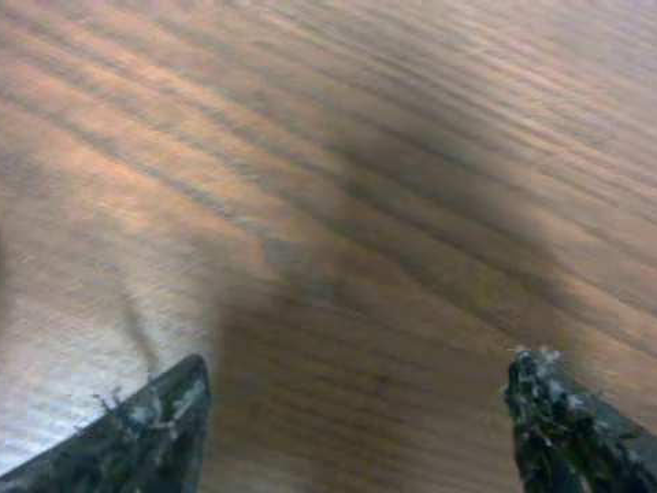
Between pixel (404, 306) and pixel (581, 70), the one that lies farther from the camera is pixel (581, 70).
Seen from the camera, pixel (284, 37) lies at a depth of 0.158 meters.
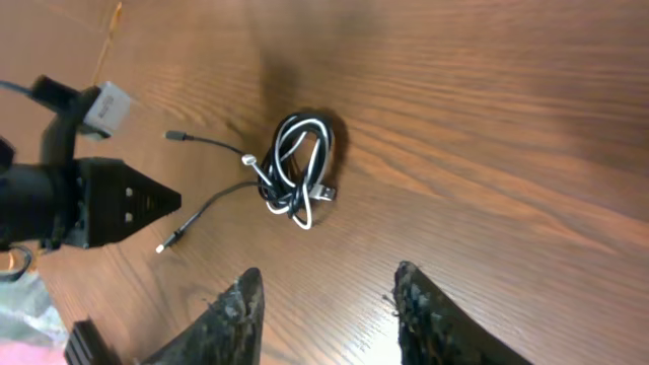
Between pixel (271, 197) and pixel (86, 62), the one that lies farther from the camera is pixel (86, 62).
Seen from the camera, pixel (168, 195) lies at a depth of 0.311 meters.
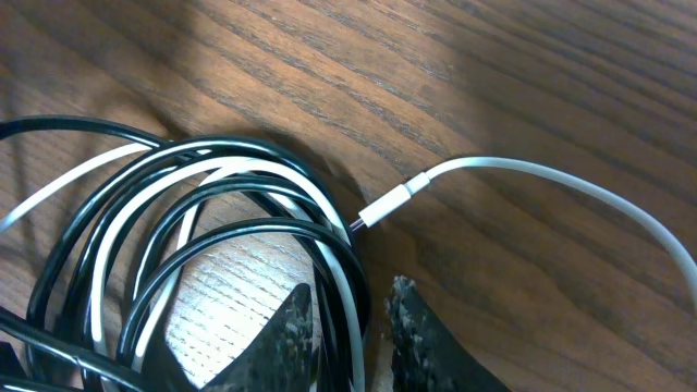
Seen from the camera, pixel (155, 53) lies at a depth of 0.129 meters.
